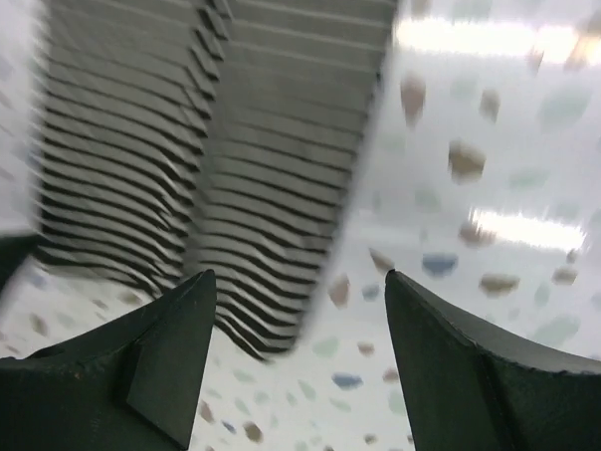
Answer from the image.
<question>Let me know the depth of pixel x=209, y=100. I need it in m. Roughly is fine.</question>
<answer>0.22m</answer>
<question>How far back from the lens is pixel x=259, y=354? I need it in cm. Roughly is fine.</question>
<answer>27cm</answer>
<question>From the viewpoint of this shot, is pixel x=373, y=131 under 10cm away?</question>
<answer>No</answer>
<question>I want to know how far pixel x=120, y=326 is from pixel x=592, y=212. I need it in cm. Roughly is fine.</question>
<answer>21cm</answer>
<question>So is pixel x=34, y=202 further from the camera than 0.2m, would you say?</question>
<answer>Yes</answer>
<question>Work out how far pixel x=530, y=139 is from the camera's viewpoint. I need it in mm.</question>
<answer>183mm</answer>
